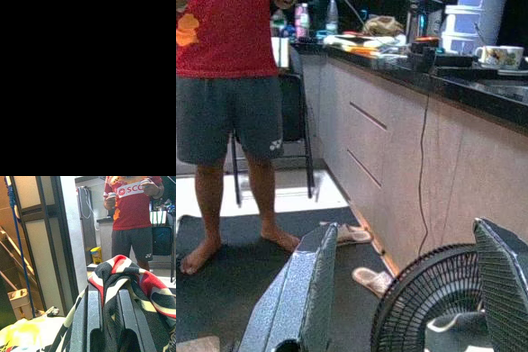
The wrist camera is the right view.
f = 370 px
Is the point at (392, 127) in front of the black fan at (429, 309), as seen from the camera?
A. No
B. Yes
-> A
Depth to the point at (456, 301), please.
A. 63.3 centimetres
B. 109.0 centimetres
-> A
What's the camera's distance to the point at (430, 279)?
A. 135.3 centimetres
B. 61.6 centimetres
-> B
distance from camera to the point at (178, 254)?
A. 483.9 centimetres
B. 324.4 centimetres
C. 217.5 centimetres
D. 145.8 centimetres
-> D
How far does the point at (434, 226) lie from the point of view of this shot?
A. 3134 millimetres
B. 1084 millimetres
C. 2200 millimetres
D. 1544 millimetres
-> B
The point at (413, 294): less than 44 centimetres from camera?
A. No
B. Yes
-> A
